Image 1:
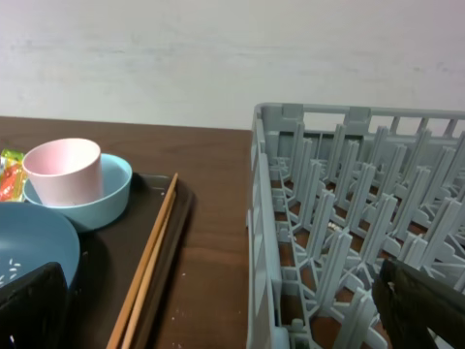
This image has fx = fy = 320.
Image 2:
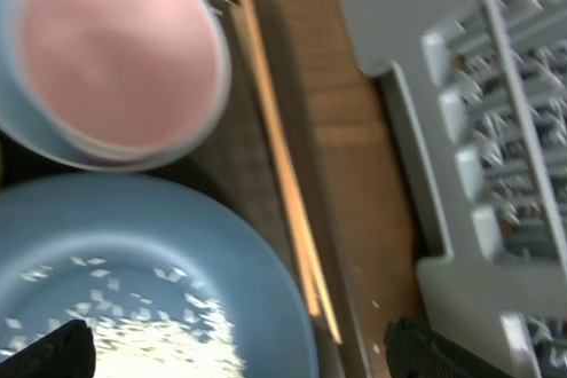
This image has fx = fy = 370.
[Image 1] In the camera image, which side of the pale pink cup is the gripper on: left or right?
right

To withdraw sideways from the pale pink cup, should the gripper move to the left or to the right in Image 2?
right

